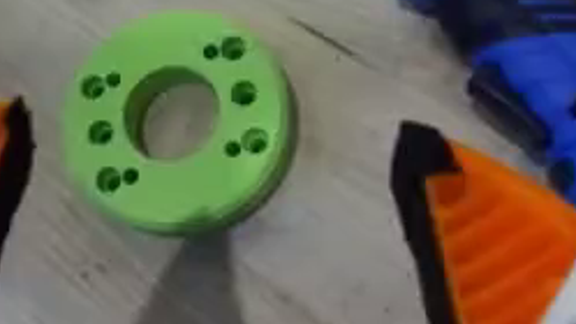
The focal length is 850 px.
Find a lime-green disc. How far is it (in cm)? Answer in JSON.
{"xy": [188, 195], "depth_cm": 31.0}
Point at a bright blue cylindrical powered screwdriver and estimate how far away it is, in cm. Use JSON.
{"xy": [572, 91], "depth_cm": 27.3}
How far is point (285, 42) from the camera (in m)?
0.342
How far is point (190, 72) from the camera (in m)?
0.327
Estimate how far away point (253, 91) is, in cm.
32.3
